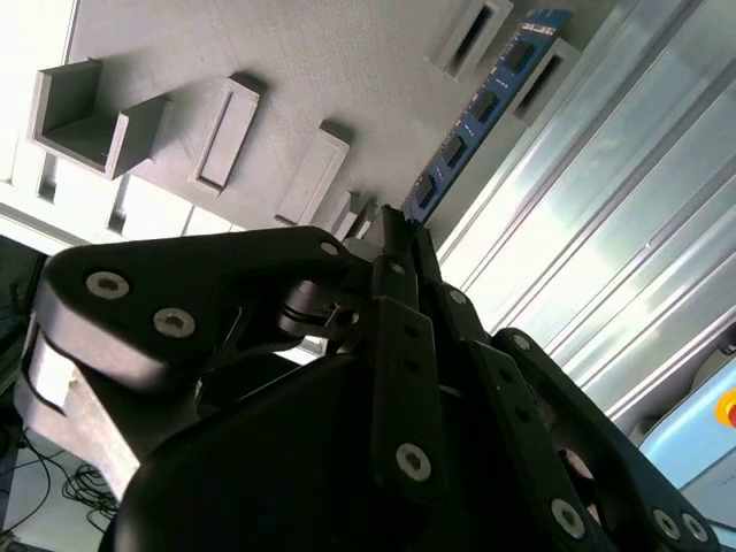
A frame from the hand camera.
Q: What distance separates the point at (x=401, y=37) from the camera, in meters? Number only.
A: 0.205
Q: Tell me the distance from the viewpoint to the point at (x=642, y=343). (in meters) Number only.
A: 0.296
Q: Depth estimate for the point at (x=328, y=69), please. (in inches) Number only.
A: 8.4
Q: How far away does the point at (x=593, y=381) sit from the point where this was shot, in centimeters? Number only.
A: 31.4
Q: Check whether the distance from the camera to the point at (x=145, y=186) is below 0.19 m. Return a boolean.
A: False
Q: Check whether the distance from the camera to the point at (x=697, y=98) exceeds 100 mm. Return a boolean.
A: True
